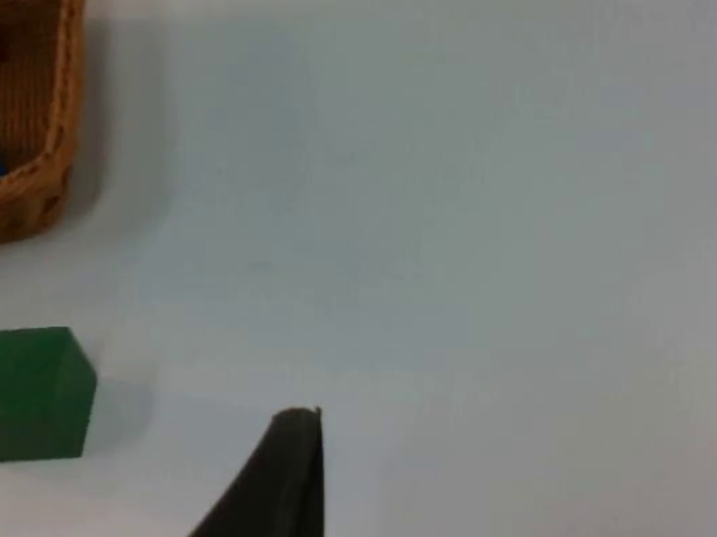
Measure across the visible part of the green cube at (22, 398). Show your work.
Physical span ≈ 6.7 cm
Edge pixels: (20, 330), (25, 460)
Span in pixels = √((25 − 20)² + (460 − 330)²) = 130 px
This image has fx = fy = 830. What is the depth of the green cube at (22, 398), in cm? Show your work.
Distance = focal length × physical span / span in pixels = 830 × 6.7 / 130 = 42.8 cm
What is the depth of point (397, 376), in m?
0.45
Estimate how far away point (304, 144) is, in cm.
57.7
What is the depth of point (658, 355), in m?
0.45
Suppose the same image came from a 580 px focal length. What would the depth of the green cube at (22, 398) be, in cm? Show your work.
Distance = focal length × physical span / span in pixels = 580 × 6.7 / 130 = 29.9 cm
